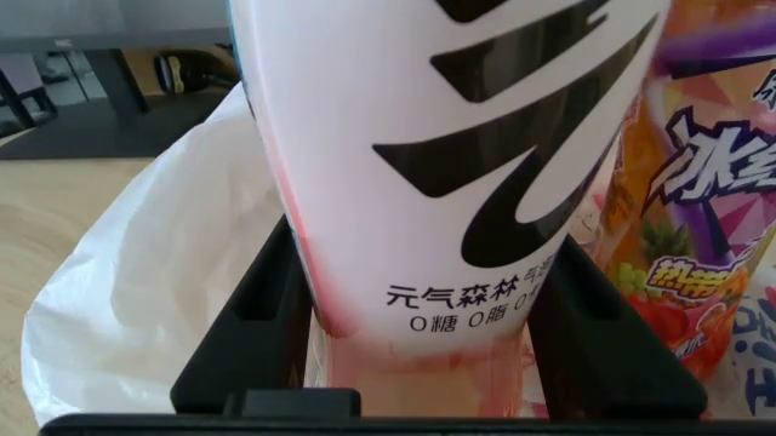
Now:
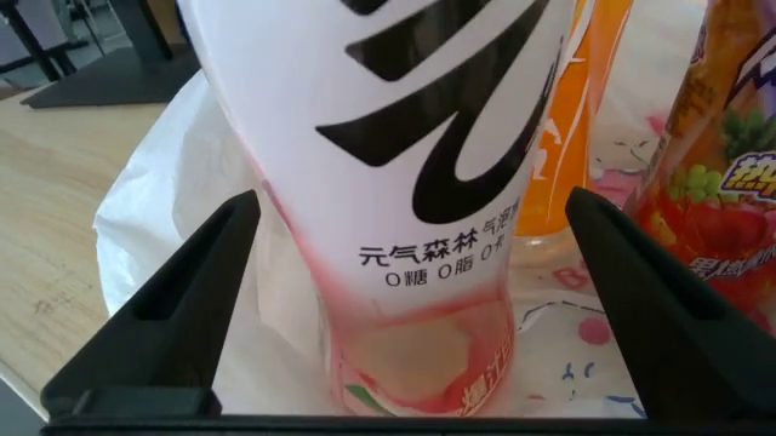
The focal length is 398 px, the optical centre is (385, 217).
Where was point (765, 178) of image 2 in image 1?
[682, 279]
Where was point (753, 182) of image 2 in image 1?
[672, 281]
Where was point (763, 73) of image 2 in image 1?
[667, 193]
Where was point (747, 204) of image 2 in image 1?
[669, 300]
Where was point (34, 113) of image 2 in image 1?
[0, 165]
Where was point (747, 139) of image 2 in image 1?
[662, 245]
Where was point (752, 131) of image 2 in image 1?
[665, 238]
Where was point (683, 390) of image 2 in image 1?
on the gripper
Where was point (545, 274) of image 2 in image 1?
hidden
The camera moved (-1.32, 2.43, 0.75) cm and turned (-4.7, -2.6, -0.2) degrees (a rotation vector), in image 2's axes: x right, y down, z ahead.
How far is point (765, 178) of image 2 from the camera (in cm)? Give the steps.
Match in image 1: (682, 279)
Lens distortion: small
Corrected for the turn = (682, 279) rotated by (4.7, 2.6, 0.2) degrees = (708, 249)
Parallax in y = 249 − 178 = 71 px
Pixels from centre = 249 − 217 = 32 px
Depth = (focal length × move down − pixels from centre × move ahead) ÷ parallax = (398 × 2.43 − 32 × 0.75) ÷ 71 = (967.14 − 24) ÷ 71 = 943.14 ÷ 71 = 13.3 cm
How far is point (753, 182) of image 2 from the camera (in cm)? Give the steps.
Match in image 1: (672, 281)
Lens distortion: small
Corrected for the turn = (672, 281) rotated by (4.7, 2.6, 0.2) degrees = (697, 251)
Parallax in y = 251 − 182 = 69 px
Pixels from centre = 251 − 217 = 34 px
Depth = (focal length × move down − pixels from centre × move ahead) ÷ parallax = (398 × 2.43 − 34 × 0.75) ÷ 69 = (967.14 − 25.5) ÷ 69 = 941.64 ÷ 69 = 13.6 cm
